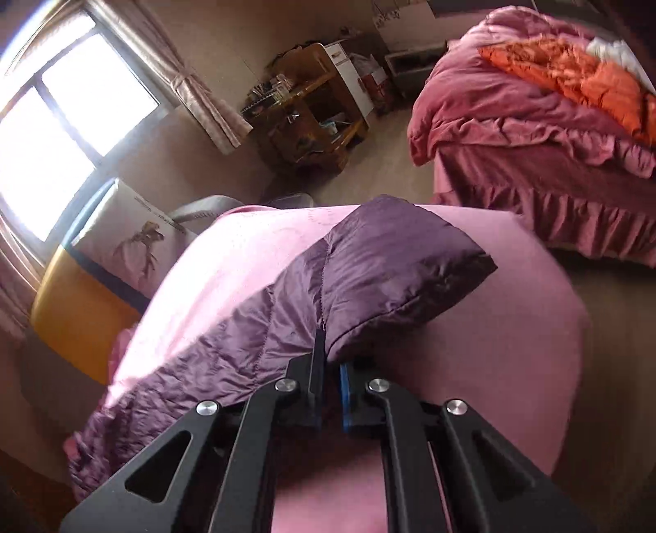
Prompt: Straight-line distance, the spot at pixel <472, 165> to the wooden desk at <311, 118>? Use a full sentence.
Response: The distance separating the spot at pixel <472, 165> and the wooden desk at <311, 118> is roughly 116.1 cm.

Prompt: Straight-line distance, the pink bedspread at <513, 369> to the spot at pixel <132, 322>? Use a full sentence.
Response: The distance separating the pink bedspread at <513, 369> and the spot at pixel <132, 322> is roughly 112.6 cm.

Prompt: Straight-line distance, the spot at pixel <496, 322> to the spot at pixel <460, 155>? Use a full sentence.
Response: The distance separating the spot at pixel <496, 322> and the spot at pixel <460, 155> is roughly 43.7 cm.

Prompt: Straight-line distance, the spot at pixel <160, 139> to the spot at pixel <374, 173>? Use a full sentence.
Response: The distance separating the spot at pixel <160, 139> and the spot at pixel <374, 173> is roughly 122.6 cm.

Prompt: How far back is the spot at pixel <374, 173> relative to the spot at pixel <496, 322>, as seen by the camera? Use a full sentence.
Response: Behind the spot at pixel <496, 322>, at a greater camera distance, sits the spot at pixel <374, 173>, by 116.4 cm.

